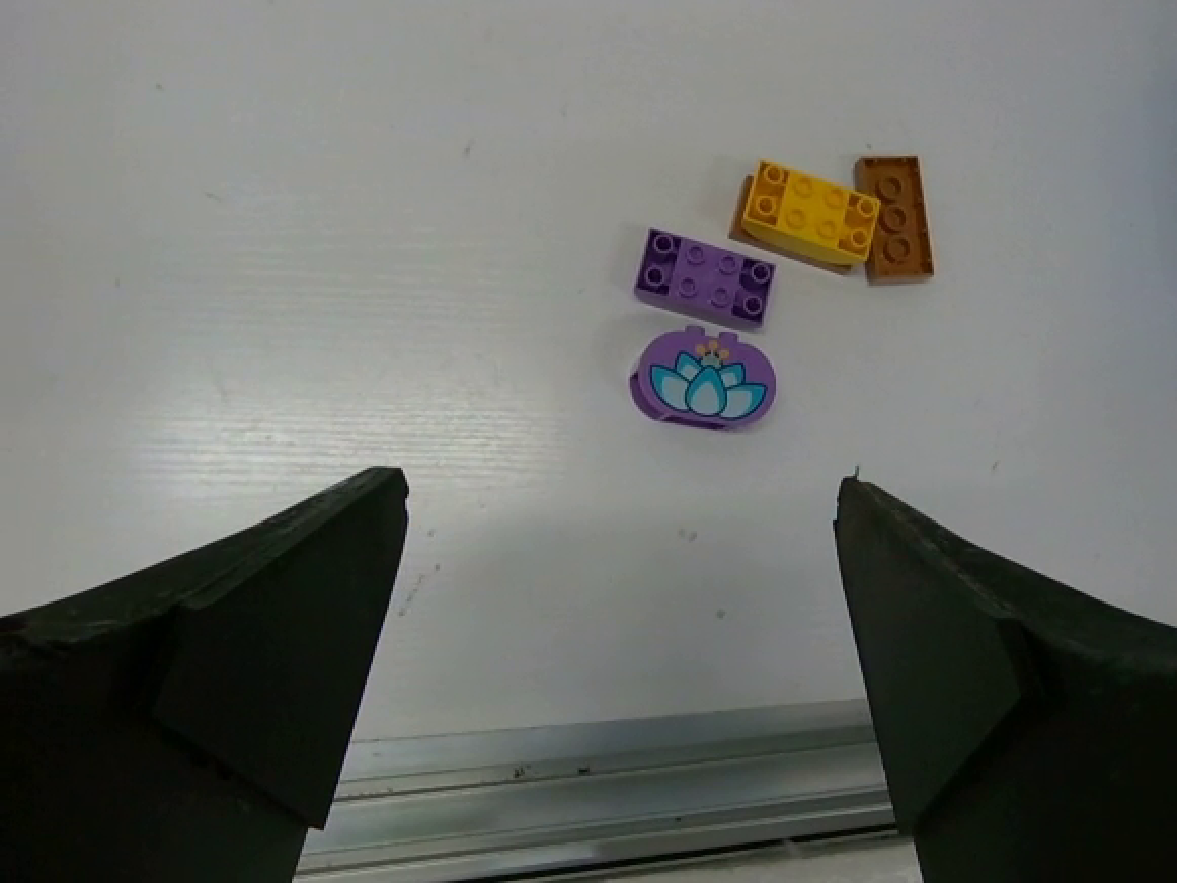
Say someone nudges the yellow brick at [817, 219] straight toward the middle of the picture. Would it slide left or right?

Left.

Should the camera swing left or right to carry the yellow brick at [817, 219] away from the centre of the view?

Left.

